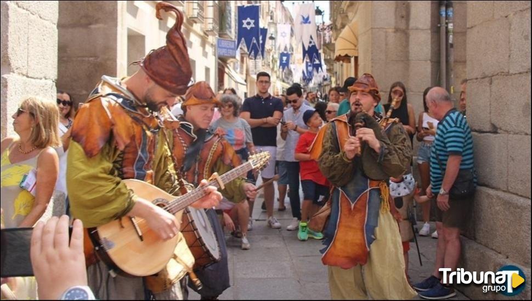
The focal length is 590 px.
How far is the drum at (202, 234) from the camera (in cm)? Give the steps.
Endpoints: (188, 207), (210, 264)
Physical span ≈ 34.1 cm
Apparent span = √((210 − 188)² + (264 − 207)²) = 61 px
Depth = focal length × physical span / apparent span = 590 × 34.1 / 61 = 329.8 cm
